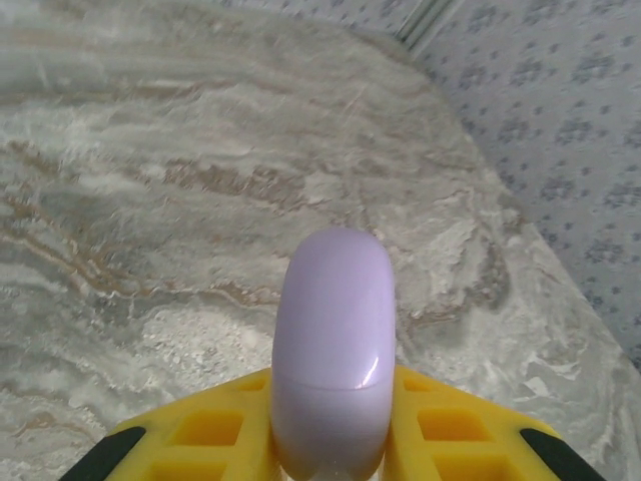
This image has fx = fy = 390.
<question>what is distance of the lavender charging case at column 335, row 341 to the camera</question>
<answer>From the lens, the lavender charging case at column 335, row 341 is about 2.3 inches away.</answer>
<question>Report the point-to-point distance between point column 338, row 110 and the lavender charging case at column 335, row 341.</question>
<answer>The distance of point column 338, row 110 from the lavender charging case at column 335, row 341 is about 16.5 inches.</answer>
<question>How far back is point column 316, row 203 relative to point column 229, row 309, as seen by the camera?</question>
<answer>Depth-wise, point column 316, row 203 exceeds point column 229, row 309 by 3.6 inches.</answer>
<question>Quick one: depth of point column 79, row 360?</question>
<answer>By my estimate, point column 79, row 360 is 7.8 inches from the camera.</answer>
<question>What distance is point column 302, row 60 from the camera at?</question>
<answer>The camera is separated from point column 302, row 60 by 18.0 inches.</answer>
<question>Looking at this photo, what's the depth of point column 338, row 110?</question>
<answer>Looking through the camera, point column 338, row 110 is about 17.5 inches away.</answer>
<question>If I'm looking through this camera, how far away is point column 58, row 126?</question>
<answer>The depth of point column 58, row 126 is 10.1 inches.</answer>
